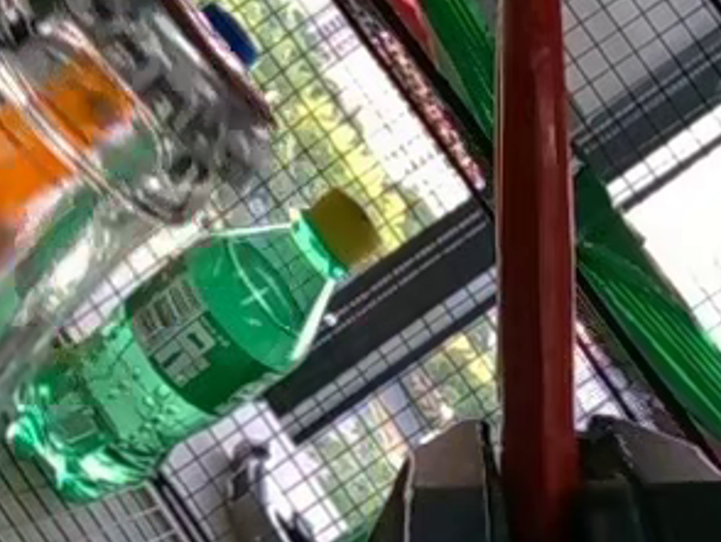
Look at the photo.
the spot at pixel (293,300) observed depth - 14.3 in
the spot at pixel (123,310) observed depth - 14.5 in
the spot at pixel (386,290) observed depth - 31.8 in
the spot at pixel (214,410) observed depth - 14.5 in
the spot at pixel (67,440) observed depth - 14.7 in
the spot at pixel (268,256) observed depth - 14.4 in
